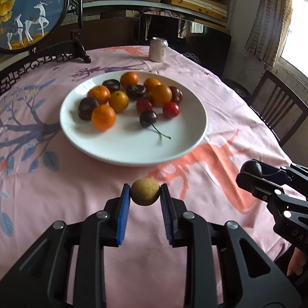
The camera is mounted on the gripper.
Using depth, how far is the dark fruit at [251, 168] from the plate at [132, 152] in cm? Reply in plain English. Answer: The dark fruit at [251, 168] and the plate at [132, 152] are 15.4 centimetres apart.
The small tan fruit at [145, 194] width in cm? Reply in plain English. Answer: The breadth of the small tan fruit at [145, 194] is about 2.4 centimetres.
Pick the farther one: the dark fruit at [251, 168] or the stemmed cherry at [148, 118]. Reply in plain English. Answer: Between the dark fruit at [251, 168] and the stemmed cherry at [148, 118], the more distant from the lens is the stemmed cherry.
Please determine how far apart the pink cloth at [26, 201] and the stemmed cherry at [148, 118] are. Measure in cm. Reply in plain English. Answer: The estimated distance from the stemmed cherry at [148, 118] to the pink cloth at [26, 201] is 22.2 centimetres.
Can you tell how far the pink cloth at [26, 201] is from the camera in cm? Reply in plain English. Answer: Relative to the camera, the pink cloth at [26, 201] sits at a depth of 14.3 centimetres.
